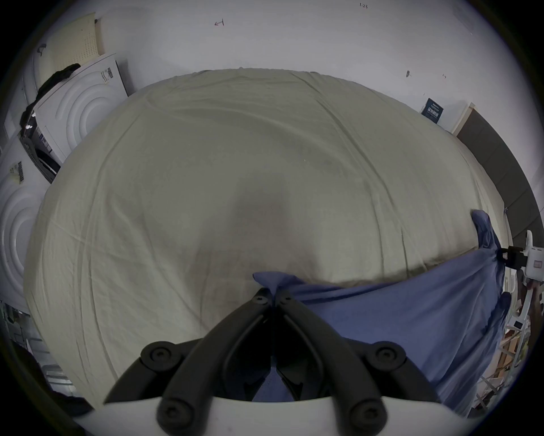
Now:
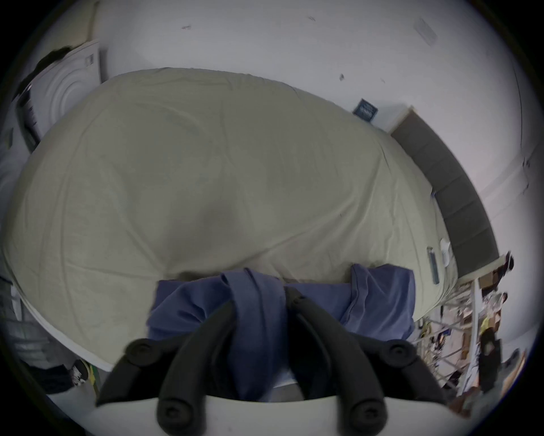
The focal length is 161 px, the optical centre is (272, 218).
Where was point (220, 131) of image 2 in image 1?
[326, 170]
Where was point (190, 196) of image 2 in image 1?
hidden
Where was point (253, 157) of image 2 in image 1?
[393, 227]
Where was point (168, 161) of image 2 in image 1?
[242, 257]
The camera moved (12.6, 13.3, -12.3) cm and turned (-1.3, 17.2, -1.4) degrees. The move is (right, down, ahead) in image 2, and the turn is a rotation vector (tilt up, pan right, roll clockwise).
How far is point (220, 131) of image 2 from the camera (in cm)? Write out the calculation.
Match in image 1: (326, 170)
Lens distortion: too large to triangulate
Estimated depth ≈ 31.7 cm
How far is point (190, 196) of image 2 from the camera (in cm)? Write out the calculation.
Match in image 1: hidden, so can't triangulate
Estimated depth ≈ 23.2 cm
